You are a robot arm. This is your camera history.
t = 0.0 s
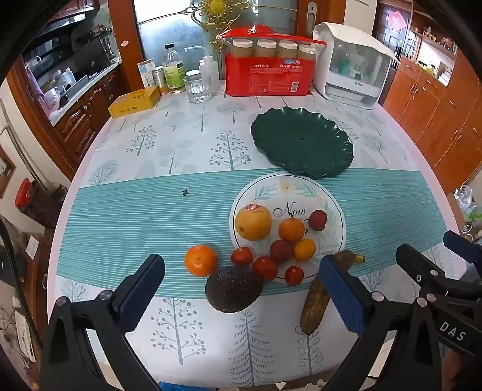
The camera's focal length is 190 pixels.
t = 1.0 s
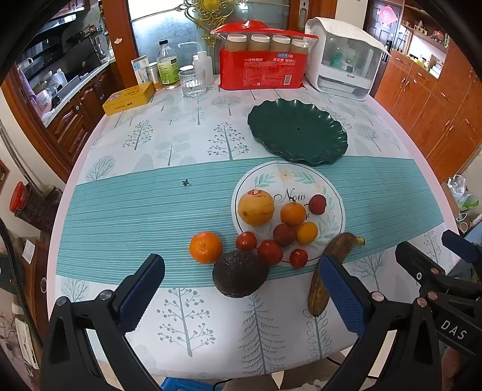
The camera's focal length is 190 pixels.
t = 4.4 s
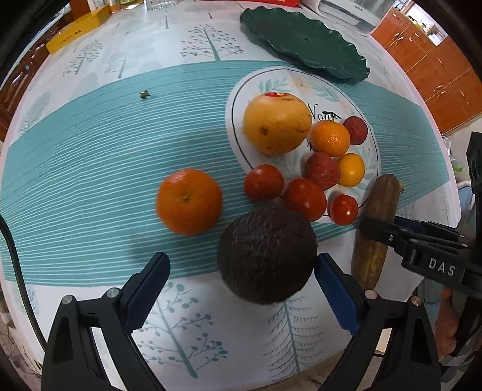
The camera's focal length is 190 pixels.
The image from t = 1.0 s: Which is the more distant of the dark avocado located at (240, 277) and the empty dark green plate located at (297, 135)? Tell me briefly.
The empty dark green plate, by depth.
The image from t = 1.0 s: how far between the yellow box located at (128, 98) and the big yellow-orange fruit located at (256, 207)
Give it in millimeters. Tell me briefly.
Best guess: 578 mm.
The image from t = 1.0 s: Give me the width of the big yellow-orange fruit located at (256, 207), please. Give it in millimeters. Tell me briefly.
About 52 mm.
